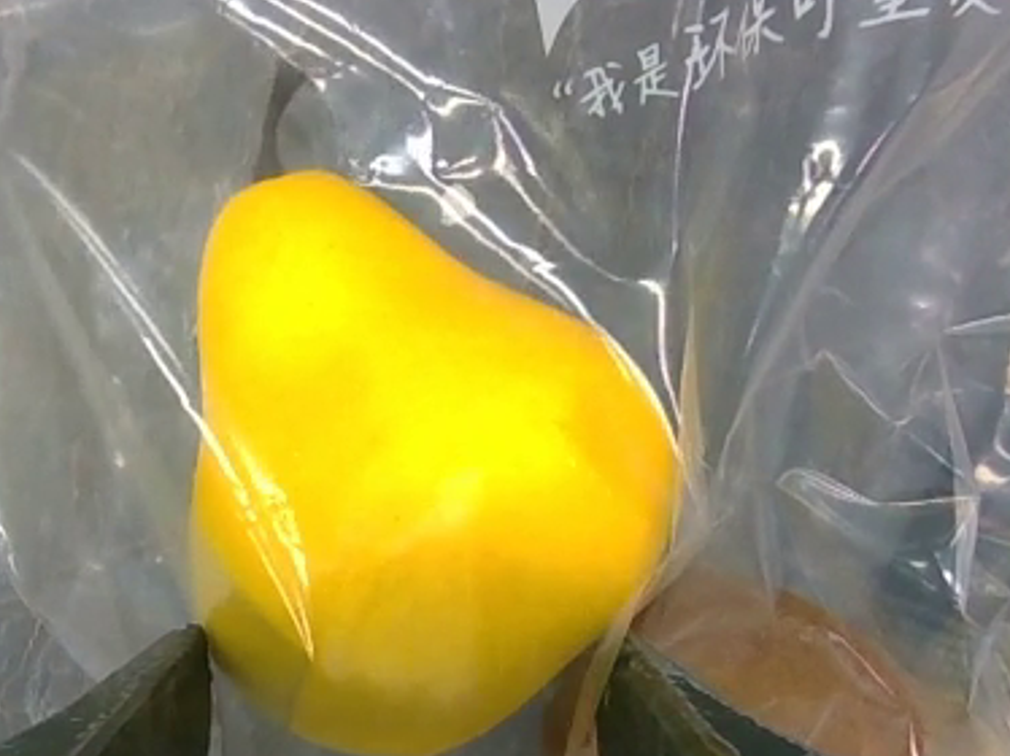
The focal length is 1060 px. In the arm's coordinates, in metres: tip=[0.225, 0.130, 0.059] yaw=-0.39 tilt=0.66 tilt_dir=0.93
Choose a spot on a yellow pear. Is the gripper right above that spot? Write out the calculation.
Yellow pear: pixel (433, 495)
Spot straight below the gripper: (399, 643)
Offset right in the image: about 0.002 m
Offset up in the image: about 0.025 m
Image right, in the arm's axes = (cos(yaw), sin(yaw)) = (cos(-0.39), sin(-0.39)) = (0.925, -0.380)
Image up, in the arm's axes = (-sin(yaw), cos(yaw)) = (0.380, 0.925)
Move = offset right * image right + offset up * image up = 0.002 * (0.925, -0.380) + 0.025 * (0.380, 0.925) = (0.011, 0.022) m
Goal = tip + move = (0.225, 0.130) + (0.011, 0.022) = (0.236, 0.152) m
Distance to move = sqrt(0.011^2 + 0.022^2) = 0.025 m
Lined up (within 0.02 m)? 0.025 >= 0.02, so no
